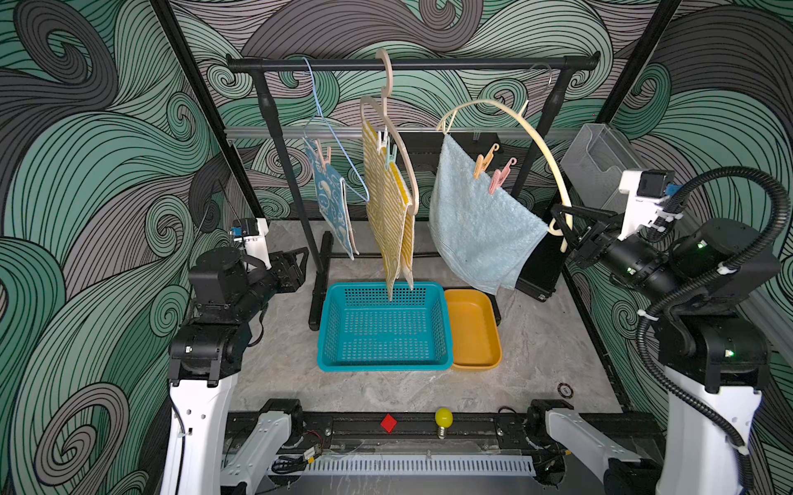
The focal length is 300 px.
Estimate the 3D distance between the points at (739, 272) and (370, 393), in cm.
75.5
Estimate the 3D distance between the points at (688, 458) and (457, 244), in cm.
51.2
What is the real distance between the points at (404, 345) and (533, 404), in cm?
36.3
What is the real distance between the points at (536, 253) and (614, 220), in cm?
16.7
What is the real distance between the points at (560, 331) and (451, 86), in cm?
81.2
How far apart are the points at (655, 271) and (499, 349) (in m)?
0.52
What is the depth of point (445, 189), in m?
0.71
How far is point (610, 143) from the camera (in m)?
0.89
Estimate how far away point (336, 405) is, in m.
0.79
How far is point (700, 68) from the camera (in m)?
0.67
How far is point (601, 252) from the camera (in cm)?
42.1
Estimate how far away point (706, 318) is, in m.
0.33
